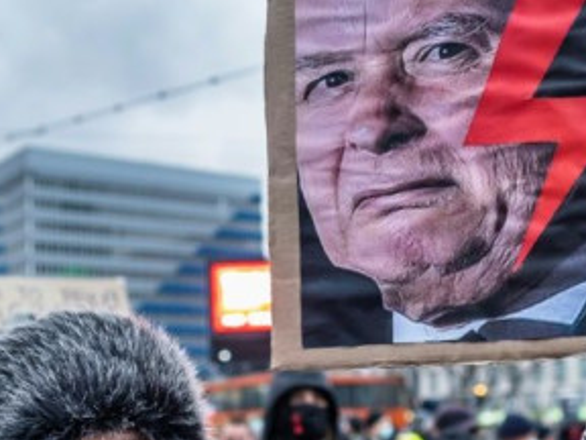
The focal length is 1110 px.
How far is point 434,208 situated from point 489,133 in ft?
0.42

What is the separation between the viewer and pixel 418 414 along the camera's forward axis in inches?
545

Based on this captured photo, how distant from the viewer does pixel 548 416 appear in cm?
4580

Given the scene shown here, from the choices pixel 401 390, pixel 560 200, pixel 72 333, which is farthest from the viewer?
pixel 401 390

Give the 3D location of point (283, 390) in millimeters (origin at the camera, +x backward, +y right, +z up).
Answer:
(-4815, -40, -742)

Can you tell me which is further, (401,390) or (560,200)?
(401,390)

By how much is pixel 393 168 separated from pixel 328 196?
10 centimetres

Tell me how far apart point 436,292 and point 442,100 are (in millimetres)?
273

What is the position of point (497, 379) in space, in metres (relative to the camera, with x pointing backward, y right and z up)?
(-52.78, 9.53, -7.53)

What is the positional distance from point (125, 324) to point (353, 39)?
0.62m

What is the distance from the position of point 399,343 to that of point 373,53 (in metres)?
0.43

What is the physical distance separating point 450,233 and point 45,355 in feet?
2.30

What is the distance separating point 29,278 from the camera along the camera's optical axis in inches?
290

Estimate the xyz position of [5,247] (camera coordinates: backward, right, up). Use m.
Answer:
(-52.34, -13.85, -1.29)

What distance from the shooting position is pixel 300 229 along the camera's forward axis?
1.66m

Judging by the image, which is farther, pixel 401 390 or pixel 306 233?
pixel 401 390

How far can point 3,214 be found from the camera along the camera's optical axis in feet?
158

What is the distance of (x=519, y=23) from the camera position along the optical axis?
5.30 feet

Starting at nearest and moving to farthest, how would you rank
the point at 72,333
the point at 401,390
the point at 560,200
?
the point at 560,200 → the point at 72,333 → the point at 401,390

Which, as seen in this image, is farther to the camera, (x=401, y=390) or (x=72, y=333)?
(x=401, y=390)

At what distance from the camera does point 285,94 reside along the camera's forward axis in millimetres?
1699

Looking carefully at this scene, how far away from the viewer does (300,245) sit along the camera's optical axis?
166 cm

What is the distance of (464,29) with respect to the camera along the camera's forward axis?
1.64 meters
